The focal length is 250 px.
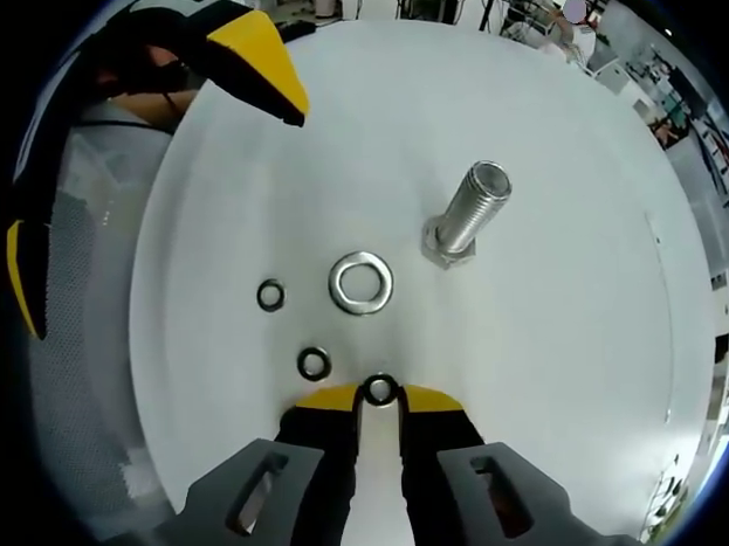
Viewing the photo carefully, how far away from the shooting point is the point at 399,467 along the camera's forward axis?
0.346 ft

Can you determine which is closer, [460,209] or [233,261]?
[460,209]

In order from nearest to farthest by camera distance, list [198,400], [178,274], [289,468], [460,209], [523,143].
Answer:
[289,468], [460,209], [198,400], [178,274], [523,143]

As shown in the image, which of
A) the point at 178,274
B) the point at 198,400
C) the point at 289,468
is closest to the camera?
the point at 289,468

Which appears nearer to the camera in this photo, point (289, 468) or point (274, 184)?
point (289, 468)

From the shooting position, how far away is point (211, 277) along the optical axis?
5.46 inches

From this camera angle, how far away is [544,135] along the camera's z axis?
0.564 ft

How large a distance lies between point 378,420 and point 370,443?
0.015 metres

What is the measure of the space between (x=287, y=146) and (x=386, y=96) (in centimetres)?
10.1

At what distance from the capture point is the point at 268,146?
167mm

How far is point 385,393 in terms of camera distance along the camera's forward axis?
0.118 meters

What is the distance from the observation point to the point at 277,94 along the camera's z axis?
0.177 feet

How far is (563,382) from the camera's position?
0.112 m

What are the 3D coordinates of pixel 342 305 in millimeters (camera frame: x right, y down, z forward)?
(-12, 17, 131)

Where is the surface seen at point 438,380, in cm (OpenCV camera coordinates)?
(3.9, 5.7, 11.9)

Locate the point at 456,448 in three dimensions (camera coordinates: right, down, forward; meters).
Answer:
(0.027, 0.053, 0.057)

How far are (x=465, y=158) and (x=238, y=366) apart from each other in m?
0.205

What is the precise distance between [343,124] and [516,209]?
0.474 feet

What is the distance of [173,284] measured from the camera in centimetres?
13.8

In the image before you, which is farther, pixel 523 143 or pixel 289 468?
pixel 523 143

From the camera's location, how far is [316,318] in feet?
0.427

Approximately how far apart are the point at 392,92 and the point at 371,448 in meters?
0.270

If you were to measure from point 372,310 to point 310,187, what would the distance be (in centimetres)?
8.9
